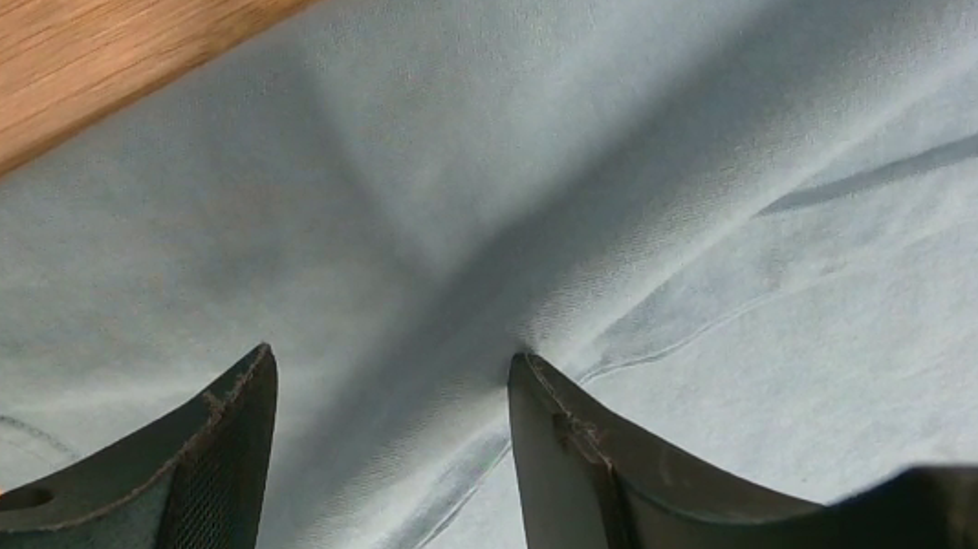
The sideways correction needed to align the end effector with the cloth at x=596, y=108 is 41 millimetres right.
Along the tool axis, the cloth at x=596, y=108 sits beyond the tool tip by 40 millimetres.
